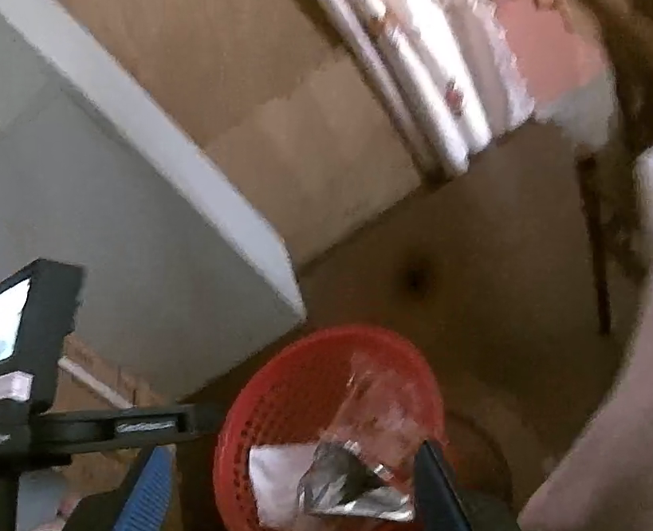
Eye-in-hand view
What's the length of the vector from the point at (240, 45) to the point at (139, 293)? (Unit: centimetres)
70.1 centimetres
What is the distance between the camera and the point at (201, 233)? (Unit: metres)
1.063 metres
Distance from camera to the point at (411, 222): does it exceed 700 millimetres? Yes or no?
yes
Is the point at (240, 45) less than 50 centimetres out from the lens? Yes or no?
no
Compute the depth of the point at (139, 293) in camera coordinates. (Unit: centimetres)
110.8 centimetres
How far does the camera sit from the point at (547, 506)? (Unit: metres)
0.231 metres
